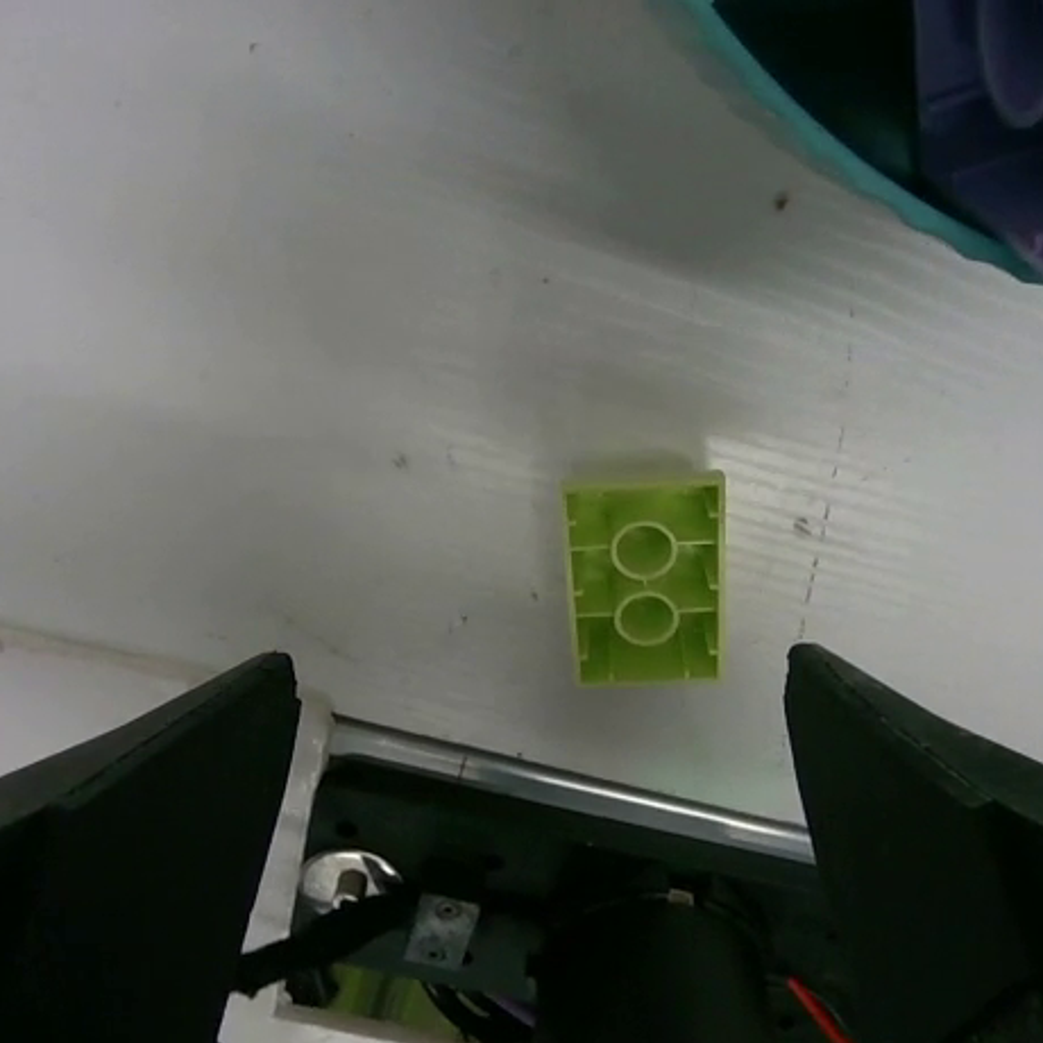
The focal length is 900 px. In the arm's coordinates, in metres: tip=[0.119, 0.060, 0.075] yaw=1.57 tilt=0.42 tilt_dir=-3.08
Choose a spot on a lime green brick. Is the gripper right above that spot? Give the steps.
Lime green brick: pixel (645, 538)
Going straight down, the gripper lands at: (555, 526)
Error right in the picture ≈ 0.019 m
Error up in the picture ≈ 0.005 m
Picture right, in the arm's axes = (cos(yaw), sin(yaw)) = (cos(1.57), sin(1.57)) = (0.001, 1.000)
Picture up, in the arm's axes = (-sin(yaw), cos(yaw)) = (-1.000, 0.001)
Move = error right × picture right + error up × picture up = 0.019 × (0.001, 1.000) + 0.005 × (-1.000, 0.001) = (-0.005, 0.019) m
New position = tip + move = (0.119, 0.060) + (-0.005, 0.019) = (0.114, 0.079) m
Distance to move = √((-0.005)² + 0.019²) = 0.01965 m
Lined up (within 0.02 m)? 0.01965 < 0.02, so yes
